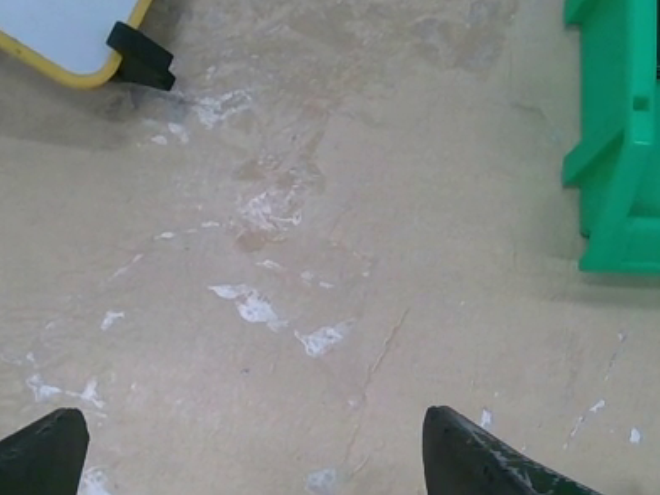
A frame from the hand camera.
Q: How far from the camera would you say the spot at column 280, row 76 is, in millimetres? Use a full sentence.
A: In camera coordinates, the spot at column 280, row 76 has a depth of 362 mm.
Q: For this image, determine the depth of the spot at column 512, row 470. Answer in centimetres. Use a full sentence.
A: The distance between the lens and the spot at column 512, row 470 is 10.2 cm.
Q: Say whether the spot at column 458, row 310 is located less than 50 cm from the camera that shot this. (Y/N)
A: Y
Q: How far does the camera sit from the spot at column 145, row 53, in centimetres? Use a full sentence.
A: The distance between the lens and the spot at column 145, row 53 is 32.3 cm.
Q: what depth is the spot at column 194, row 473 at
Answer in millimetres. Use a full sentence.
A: Along the camera's viewing axis, the spot at column 194, row 473 is 305 mm out.
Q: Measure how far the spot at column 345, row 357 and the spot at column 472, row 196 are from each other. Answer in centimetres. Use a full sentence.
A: A string stretched from the spot at column 345, row 357 to the spot at column 472, row 196 would measure 10.6 cm.
